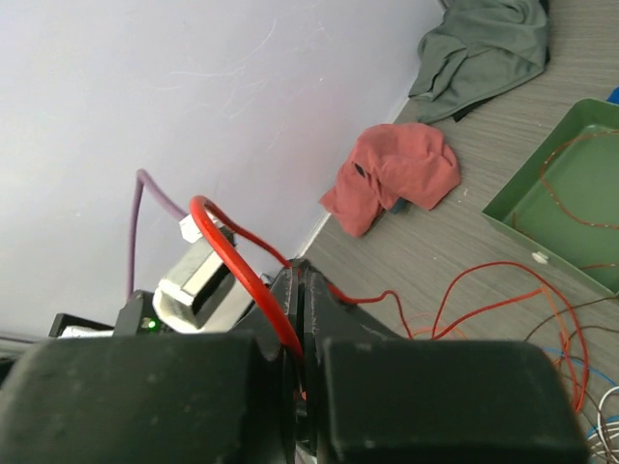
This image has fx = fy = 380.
The spot at column 310, row 76: less than 130 cm from camera? Reply YES or NO.
YES

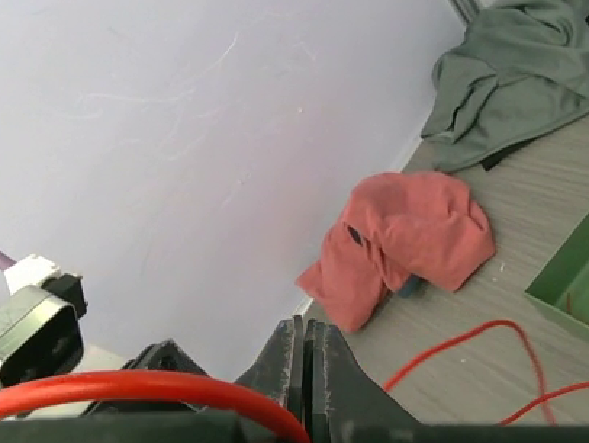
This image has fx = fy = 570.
The spot at column 290, row 60: less than 100 cm from camera? Reply YES or NO.
YES

